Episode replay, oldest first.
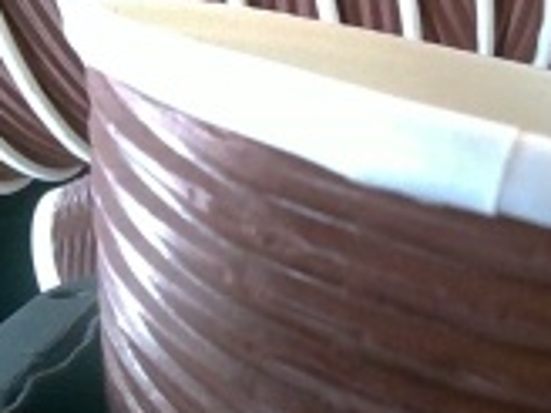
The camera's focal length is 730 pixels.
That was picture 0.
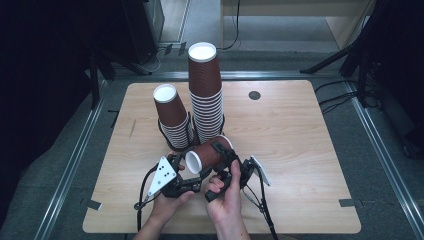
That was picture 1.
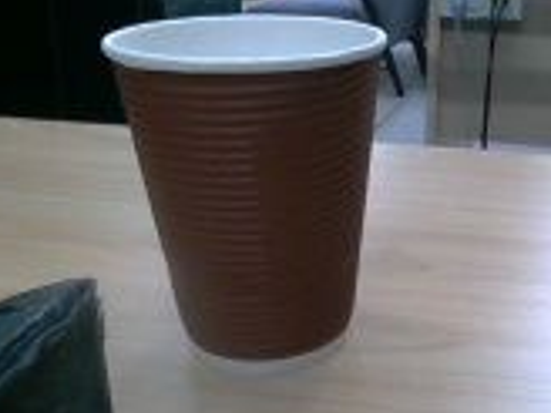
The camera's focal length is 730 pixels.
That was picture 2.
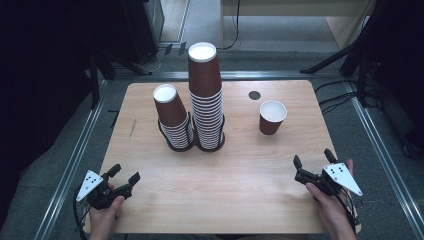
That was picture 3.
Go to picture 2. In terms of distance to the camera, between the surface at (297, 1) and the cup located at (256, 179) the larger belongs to the surface at (297, 1).
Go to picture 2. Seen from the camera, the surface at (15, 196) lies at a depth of four hundred forty millimetres.
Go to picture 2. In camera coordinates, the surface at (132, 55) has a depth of two hundred fifteen millimetres.
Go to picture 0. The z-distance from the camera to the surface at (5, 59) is one hundred forty-eight millimetres.
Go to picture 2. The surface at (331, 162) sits two hundred twenty-five millimetres from the camera.
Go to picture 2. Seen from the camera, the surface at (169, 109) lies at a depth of two hundred sixteen millimetres.
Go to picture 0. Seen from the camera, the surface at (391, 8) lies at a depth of one hundred thirty-nine millimetres.
